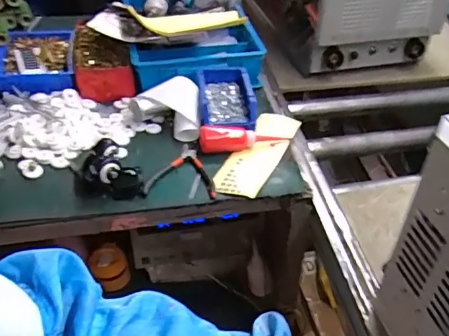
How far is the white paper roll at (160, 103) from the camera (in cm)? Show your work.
Opposite edges: (129, 109), (198, 109)
True size across the line of sight ≈ 13.4 cm
Size in the image = 198 - 129 = 69 px
Focal length ≈ 460 px
Depth = focal length * true size / size in the image = 460 * 13.4 / 69 = 89.3 cm
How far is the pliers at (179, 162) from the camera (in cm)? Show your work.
Opposite edges: (140, 191), (216, 191)
True size across the line of sight ≈ 13.2 cm
Size in the image = 216 - 140 = 76 px
Depth = focal length * true size / size in the image = 460 * 13.2 / 76 = 79.9 cm
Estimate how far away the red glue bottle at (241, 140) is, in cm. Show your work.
Opposite edges: (198, 139), (283, 139)
True size across the line of sight ≈ 16.0 cm
Size in the image = 283 - 198 = 85 px
Depth = focal length * true size / size in the image = 460 * 16.0 / 85 = 86.6 cm
